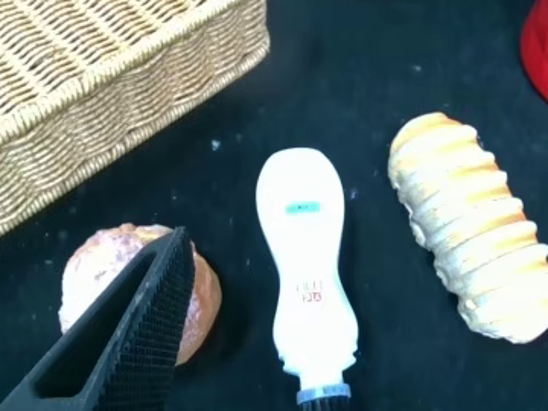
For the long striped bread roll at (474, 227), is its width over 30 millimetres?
yes
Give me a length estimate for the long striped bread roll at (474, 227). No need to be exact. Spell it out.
one hundred forty-five millimetres
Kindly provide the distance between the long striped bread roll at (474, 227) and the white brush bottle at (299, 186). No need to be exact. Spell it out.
ninety-eight millimetres
